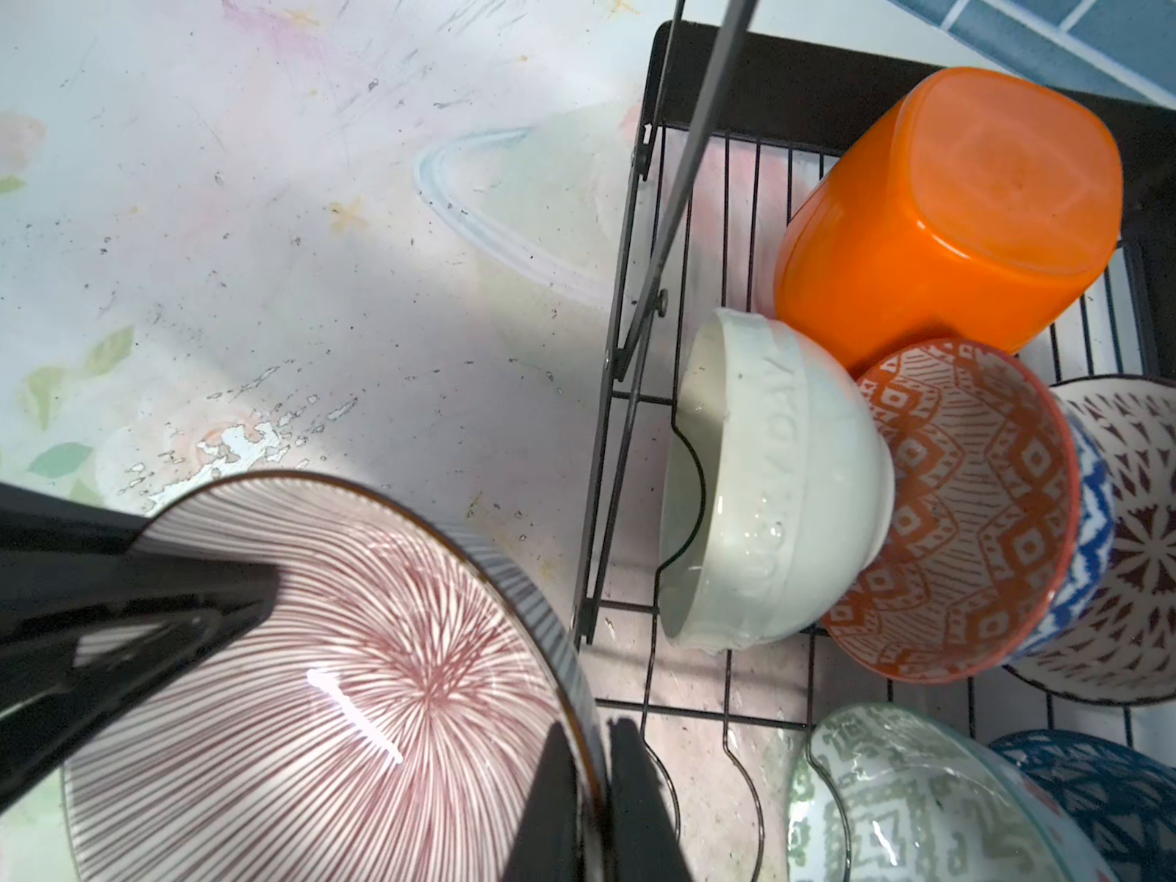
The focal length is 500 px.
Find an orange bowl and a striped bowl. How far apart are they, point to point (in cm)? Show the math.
Orange bowl: pixel (940, 221), depth ~ 17.0 cm
Striped bowl: pixel (328, 649), depth ~ 12.9 cm
Offset in the image plane ~ 22.5 cm
Depth offset = 17.0 - 12.9 = 4.1 cm
Distance = sqrt(offset in the image plane**2 + depth offset**2) = sqrt(22.5**2 + 4.1**2) = 22.9 cm
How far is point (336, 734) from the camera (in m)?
0.13
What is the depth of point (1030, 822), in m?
0.13
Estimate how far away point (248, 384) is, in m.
0.25
